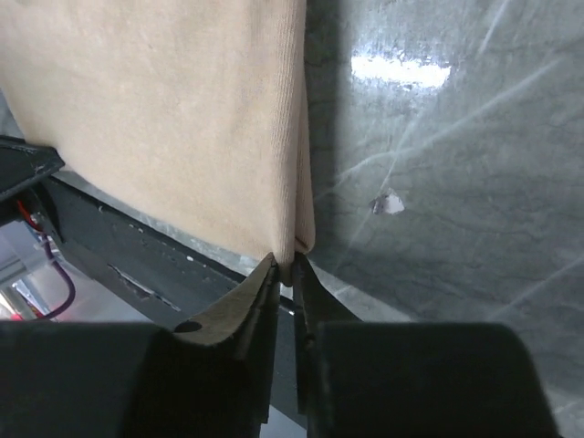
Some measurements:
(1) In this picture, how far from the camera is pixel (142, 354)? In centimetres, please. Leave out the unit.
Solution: 3.5
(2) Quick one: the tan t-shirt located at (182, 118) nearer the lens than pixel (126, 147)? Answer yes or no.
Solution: Yes.
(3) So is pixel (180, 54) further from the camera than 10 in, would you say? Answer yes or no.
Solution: No.
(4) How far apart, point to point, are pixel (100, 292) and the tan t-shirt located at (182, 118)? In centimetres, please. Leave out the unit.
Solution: 33.6
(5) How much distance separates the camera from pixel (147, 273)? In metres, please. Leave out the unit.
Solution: 0.278
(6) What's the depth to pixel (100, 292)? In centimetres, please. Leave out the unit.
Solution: 40.5
